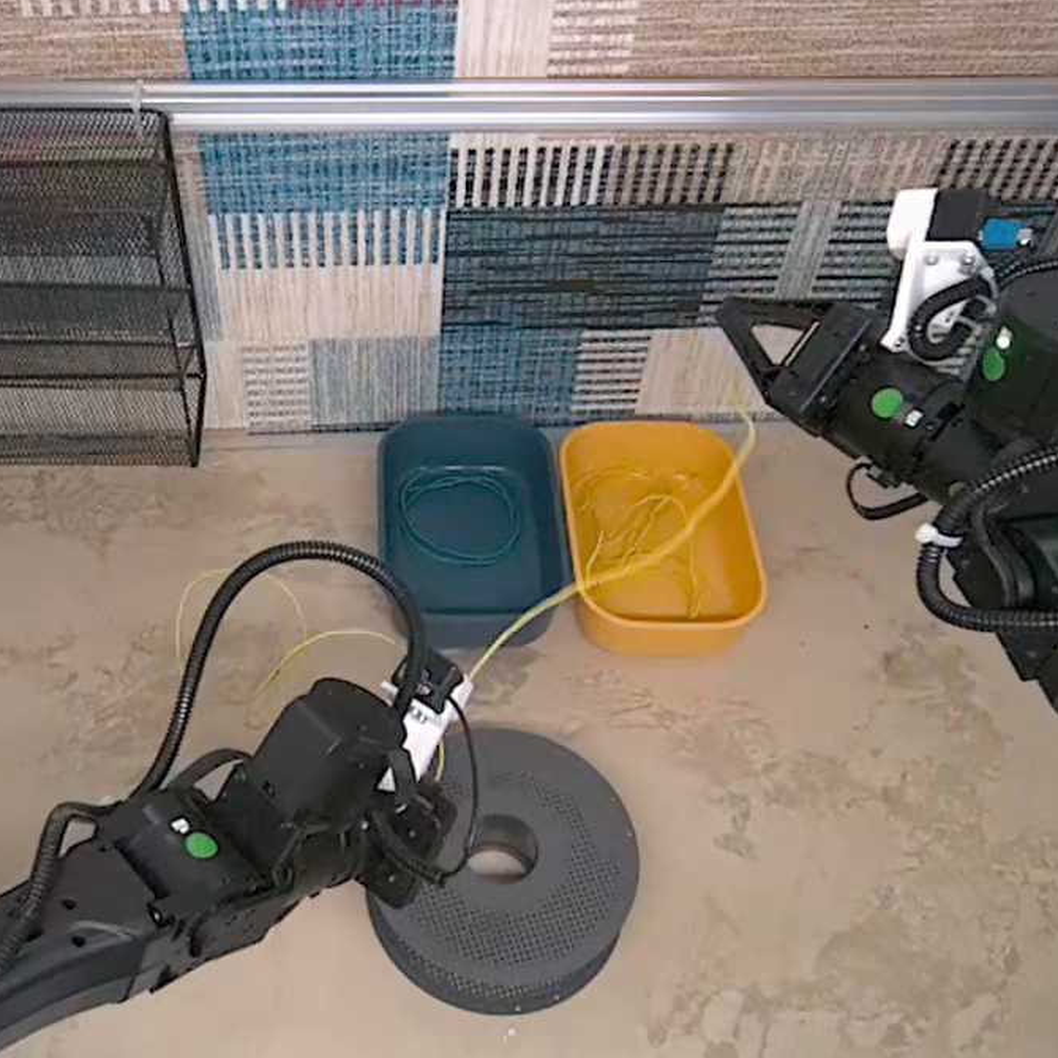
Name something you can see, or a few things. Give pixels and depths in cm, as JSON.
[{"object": "yellow plastic bin", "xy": [662, 523], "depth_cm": 113.1}]
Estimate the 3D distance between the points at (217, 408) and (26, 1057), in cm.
65.1
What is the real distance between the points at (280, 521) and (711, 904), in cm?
52.2
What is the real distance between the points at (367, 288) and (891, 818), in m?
0.66
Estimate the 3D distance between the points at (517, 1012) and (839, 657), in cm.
43.5
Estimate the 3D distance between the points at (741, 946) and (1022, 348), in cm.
53.0
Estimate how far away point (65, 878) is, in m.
0.54
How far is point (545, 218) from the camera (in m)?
1.09
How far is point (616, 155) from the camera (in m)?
1.05
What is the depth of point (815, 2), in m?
0.94
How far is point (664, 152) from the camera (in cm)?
104.8
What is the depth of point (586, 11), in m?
0.94
